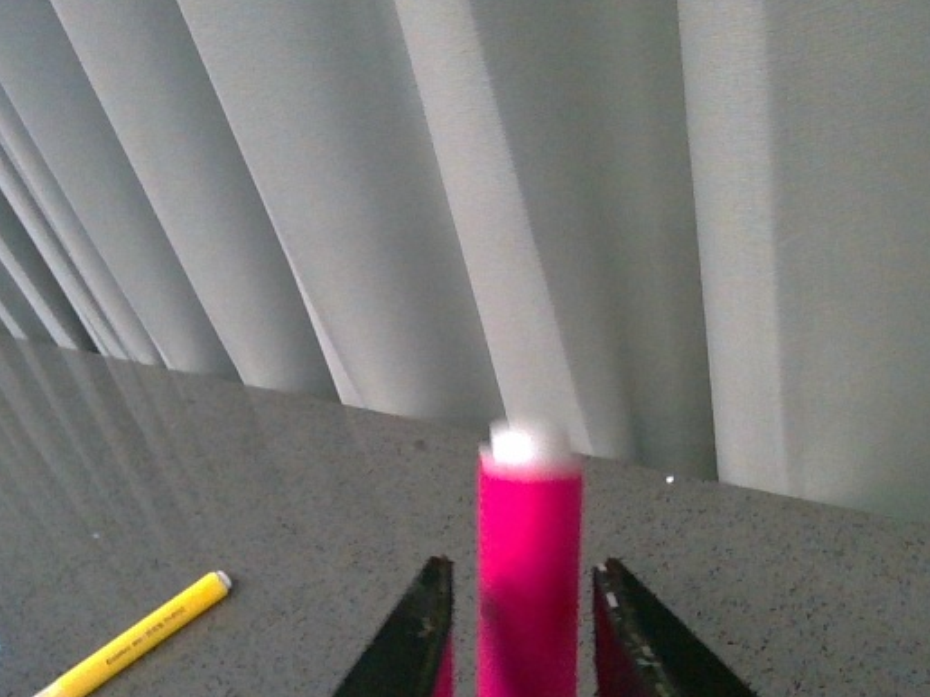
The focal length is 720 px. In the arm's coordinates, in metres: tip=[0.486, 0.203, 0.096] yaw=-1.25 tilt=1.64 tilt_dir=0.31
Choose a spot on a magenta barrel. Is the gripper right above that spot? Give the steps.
Magenta barrel: pixel (526, 659)
Going straight down, the gripper lands at: (504, 578)
Offset right in the image: about 0.001 m
Offset up in the image: about -0.009 m
Image right, in the arm's axes = (cos(yaw), sin(yaw)) = (cos(-1.25), sin(-1.25)) = (0.315, -0.949)
Image up, in the arm's axes = (-sin(yaw), cos(yaw)) = (0.949, 0.315)
Move = offset right * image right + offset up * image up = 0.001 * (0.315, -0.949) + (-0.009) * (0.949, 0.315) = (-0.008, -0.004) m
Target = tip + move = (0.486, 0.203) + (-0.008, -0.004) = (0.478, 0.199) m
Length of the move = sqrt((-0.008)^2 + (-0.004)^2) = 0.009 m
Lined up (within 0.02 m)? 0.009 < 0.02, so yes
